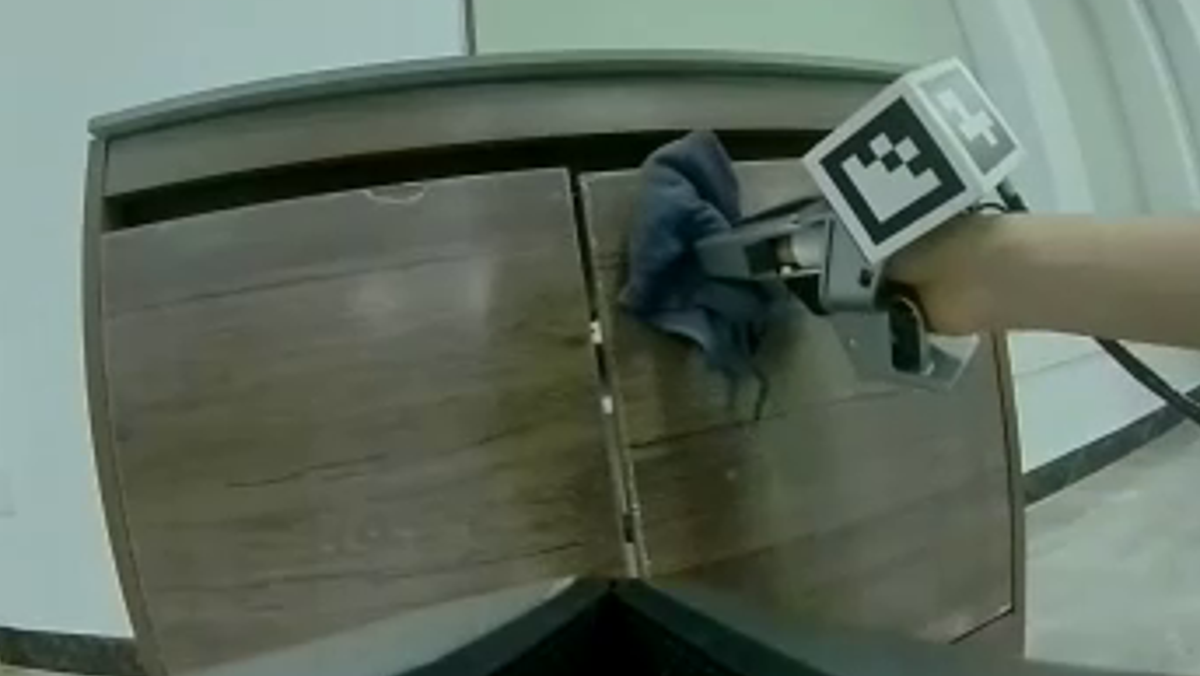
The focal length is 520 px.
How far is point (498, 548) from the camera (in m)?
0.340
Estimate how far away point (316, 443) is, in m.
0.324
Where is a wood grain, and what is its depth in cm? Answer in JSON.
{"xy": [851, 506], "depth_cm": 38.2}
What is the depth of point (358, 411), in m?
0.332
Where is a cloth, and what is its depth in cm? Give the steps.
Position in the image: (687, 183)
Edges: (647, 159), (735, 380)
Apparent span = √((735 − 647)² + (380 − 159)²) = 238 px
Real span ≈ 17.0 cm
Depth = focal length × real span / apparent span = 520 × 17.0 / 238 = 37.1 cm
